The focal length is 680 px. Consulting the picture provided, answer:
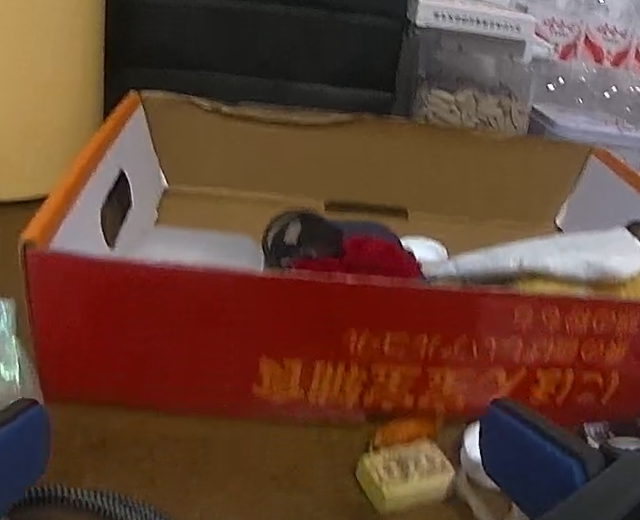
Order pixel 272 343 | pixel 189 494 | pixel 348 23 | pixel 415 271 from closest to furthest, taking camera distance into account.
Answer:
pixel 189 494, pixel 272 343, pixel 415 271, pixel 348 23

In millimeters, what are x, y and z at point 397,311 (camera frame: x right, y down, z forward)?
(28, 18, 242)

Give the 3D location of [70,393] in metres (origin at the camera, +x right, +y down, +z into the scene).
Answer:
(-0.098, 0.054, 0.252)

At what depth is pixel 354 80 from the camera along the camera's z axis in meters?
0.540

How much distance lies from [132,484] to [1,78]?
0.279m

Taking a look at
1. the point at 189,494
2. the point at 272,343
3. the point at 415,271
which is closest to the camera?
the point at 189,494

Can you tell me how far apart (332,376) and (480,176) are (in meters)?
0.259

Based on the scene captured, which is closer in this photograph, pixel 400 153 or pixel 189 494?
pixel 189 494

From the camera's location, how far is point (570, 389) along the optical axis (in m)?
0.269

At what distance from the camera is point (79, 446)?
23.5cm

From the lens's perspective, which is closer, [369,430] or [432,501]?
[432,501]

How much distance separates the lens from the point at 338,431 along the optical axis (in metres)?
0.264

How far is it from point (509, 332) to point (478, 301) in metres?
0.021

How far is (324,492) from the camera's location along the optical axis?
9.21 inches

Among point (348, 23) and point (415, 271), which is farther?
point (348, 23)

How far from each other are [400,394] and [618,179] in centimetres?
25.3

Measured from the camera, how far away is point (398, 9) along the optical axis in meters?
0.513

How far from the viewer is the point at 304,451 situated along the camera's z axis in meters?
0.251

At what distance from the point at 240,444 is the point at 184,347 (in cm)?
4.4

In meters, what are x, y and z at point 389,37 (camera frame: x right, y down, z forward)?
(0.058, -0.178, 0.523)

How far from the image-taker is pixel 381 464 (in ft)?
0.774

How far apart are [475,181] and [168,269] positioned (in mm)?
296

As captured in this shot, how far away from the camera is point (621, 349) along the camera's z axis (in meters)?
0.260
